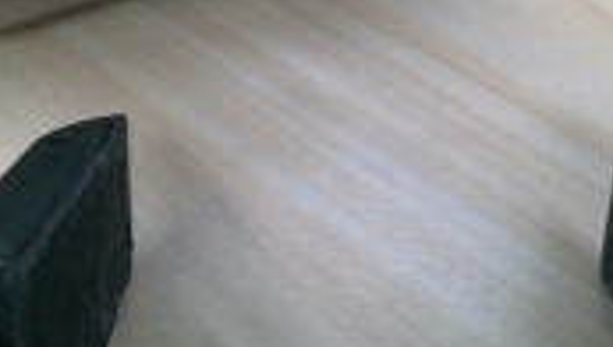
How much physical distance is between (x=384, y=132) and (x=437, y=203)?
1.4 centimetres

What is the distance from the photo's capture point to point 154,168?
11.9 cm

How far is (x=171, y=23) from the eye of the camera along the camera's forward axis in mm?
129

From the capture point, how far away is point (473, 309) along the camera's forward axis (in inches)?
4.38

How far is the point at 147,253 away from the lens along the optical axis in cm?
11.3

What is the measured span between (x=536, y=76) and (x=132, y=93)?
6.6cm

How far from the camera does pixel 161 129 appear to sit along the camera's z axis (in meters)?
0.121

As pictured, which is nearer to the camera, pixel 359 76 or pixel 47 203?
pixel 47 203

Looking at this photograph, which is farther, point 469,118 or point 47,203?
point 469,118

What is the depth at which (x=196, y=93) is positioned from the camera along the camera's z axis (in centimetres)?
12.4

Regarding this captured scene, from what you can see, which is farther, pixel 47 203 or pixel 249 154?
pixel 249 154

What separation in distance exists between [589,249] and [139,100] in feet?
0.238

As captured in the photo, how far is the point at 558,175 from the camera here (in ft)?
0.393

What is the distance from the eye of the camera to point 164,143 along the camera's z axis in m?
0.120

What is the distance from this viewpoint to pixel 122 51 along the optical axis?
0.127m

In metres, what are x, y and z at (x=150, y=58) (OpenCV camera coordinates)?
(-0.026, -0.019, 0.126)

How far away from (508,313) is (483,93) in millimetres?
35

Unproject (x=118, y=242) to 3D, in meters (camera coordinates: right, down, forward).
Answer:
(-0.021, 0.008, 0.087)

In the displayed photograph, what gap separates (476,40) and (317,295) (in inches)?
2.02

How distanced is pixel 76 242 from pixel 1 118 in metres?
0.059

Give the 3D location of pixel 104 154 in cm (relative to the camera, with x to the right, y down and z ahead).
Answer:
(-2.1, -0.2, 7.9)
